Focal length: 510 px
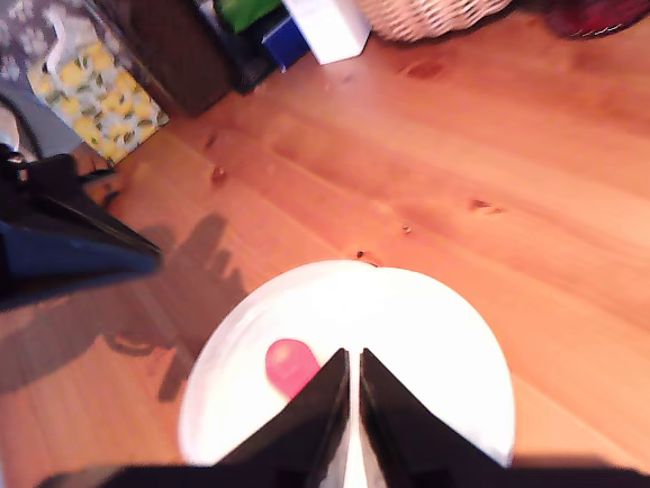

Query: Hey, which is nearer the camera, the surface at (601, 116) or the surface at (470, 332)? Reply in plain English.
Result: Should be the surface at (470, 332).
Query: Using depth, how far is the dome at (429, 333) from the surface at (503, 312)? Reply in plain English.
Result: About 48 millimetres.
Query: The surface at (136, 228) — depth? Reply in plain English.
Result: 572 millimetres or so.
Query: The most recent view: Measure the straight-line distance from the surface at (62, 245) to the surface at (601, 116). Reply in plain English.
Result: The distance is about 361 millimetres.
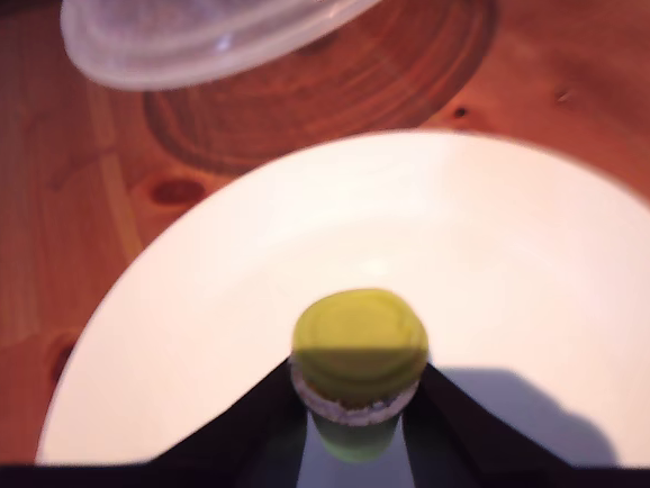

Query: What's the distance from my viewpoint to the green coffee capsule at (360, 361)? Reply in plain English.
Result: It's about 105 millimetres away.
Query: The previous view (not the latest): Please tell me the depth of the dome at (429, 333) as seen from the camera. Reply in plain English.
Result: Roughly 318 millimetres from the viewpoint.
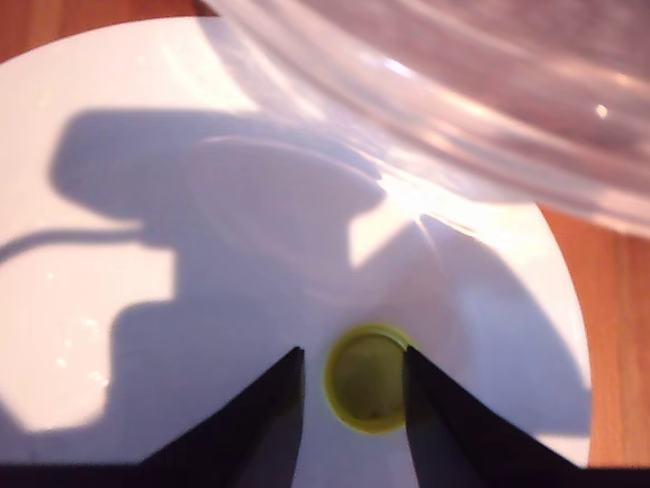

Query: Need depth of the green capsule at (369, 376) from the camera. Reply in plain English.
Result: The green capsule at (369, 376) sits about 150 millimetres away.
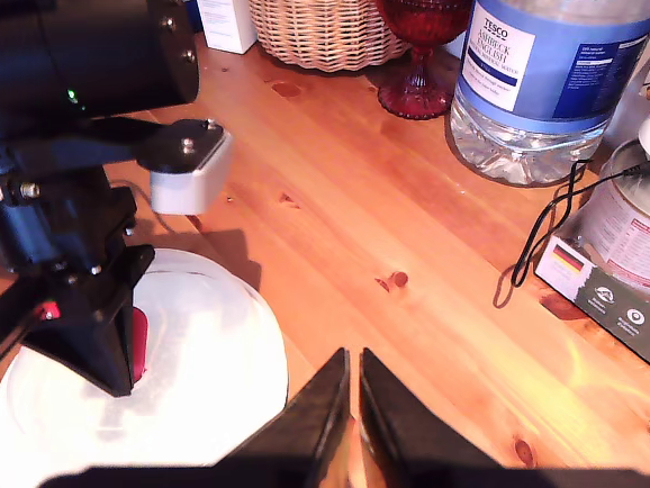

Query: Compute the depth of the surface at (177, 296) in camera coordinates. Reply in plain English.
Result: The camera is 432 millimetres from the surface at (177, 296).
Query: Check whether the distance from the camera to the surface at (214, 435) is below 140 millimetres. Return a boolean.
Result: false
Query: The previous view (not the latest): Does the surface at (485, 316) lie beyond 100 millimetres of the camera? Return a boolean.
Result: true
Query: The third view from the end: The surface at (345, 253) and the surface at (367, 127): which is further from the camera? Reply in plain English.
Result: My answer is the surface at (367, 127).
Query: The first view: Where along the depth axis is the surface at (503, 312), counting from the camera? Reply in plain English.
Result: Depth: 314 millimetres.
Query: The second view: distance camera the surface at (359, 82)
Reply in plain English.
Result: 250 millimetres.
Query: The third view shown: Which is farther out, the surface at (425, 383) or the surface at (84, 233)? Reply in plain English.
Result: Looks like the surface at (84, 233).
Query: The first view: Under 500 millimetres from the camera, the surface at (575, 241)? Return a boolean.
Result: true
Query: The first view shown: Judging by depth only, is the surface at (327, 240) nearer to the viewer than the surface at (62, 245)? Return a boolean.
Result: false
